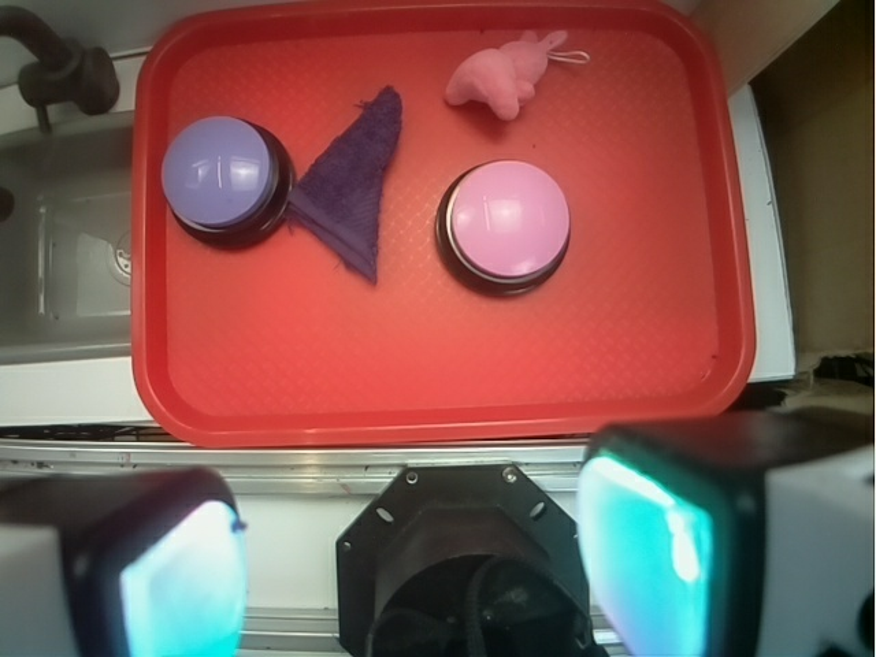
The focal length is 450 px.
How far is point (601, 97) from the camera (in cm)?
31.5
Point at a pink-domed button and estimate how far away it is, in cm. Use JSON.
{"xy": [505, 222], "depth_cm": 27.3}
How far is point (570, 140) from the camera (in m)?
0.312
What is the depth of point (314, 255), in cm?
30.3
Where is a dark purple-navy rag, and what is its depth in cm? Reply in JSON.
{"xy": [349, 190], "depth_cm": 29.1}
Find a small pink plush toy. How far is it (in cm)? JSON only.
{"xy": [503, 74], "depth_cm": 27.4}
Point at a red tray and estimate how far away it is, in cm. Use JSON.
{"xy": [412, 383], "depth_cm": 29.8}
